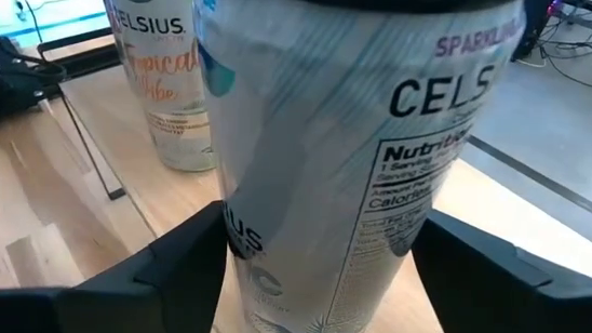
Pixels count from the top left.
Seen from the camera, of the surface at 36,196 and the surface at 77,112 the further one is the surface at 36,196.
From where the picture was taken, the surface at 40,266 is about 32.8 cm away.
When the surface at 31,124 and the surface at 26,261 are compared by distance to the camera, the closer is the surface at 26,261.
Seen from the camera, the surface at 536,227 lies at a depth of 21.4 cm.
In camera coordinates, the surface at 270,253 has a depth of 7.9 cm.
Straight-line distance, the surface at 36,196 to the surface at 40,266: 9.3 cm.
